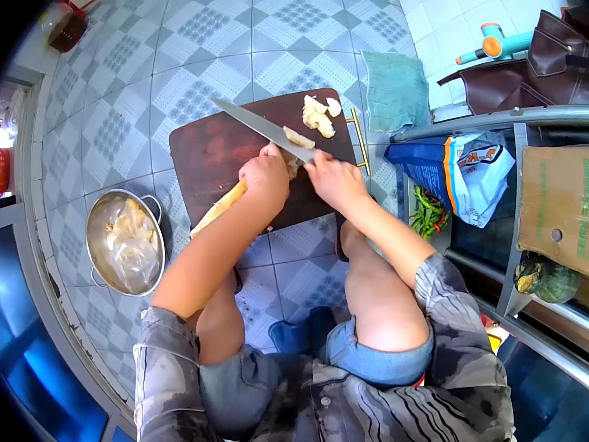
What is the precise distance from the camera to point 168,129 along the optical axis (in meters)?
0.52

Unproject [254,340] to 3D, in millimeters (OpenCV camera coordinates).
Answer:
(-139, 393, 671)

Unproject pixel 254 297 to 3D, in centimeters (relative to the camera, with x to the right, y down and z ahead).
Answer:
(-12.5, 22.6, 64.8)

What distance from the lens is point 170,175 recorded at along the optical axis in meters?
0.55

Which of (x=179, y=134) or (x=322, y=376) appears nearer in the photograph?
(x=322, y=376)

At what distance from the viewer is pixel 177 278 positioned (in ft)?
0.71

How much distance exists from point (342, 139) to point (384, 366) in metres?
0.40

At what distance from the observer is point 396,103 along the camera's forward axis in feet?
1.94

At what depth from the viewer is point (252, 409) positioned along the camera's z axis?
0.18 meters

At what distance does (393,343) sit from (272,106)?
435mm

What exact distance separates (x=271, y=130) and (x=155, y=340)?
0.38 meters

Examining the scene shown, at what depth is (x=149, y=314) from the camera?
19.3 centimetres

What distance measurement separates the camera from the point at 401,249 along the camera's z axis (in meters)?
0.31

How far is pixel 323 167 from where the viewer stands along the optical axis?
0.38m

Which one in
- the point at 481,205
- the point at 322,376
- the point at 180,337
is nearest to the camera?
the point at 180,337

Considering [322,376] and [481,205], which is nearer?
[322,376]

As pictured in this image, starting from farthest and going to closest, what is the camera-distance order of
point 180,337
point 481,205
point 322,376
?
point 481,205 → point 322,376 → point 180,337

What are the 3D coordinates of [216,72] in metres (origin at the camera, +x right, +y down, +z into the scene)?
(-0.228, -0.413, 0.508)

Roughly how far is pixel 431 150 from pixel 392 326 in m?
0.38

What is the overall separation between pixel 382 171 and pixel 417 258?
1.326 feet

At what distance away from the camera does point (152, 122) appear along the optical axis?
51.1 centimetres

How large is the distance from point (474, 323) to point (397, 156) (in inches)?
16.37
